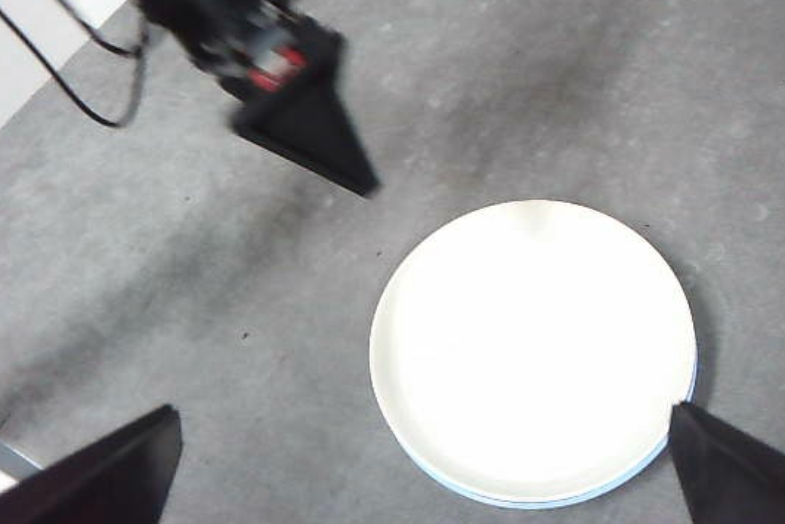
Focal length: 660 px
In this image, is the thin blue crescent at 531,505 less than 50 cm from the tips of the fingers?
A) No B) Yes
B)

how far to the white plate at 534,348 from the fingertips
A) 15.4 cm B) 32.8 cm
B)

